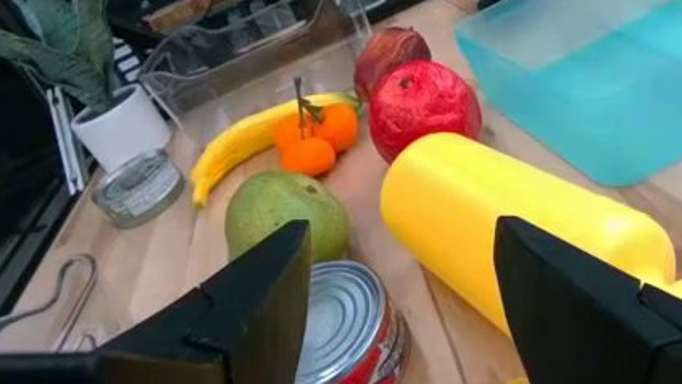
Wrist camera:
Depth of point (590, 176) minus depth of the yellow bottle at (495, 191) (millimeters)? No need to be exact.
Around 74 mm, I think.

The can at (332, 339) nearer to the lens than point (578, 212)? Reply YES or NO.
NO

Looking at this photo, what's the depth of point (102, 50) (millimeters)? No need to be exact.
About 612 mm.

Farther one, point (365, 50) or point (637, 257)?
It's point (365, 50).

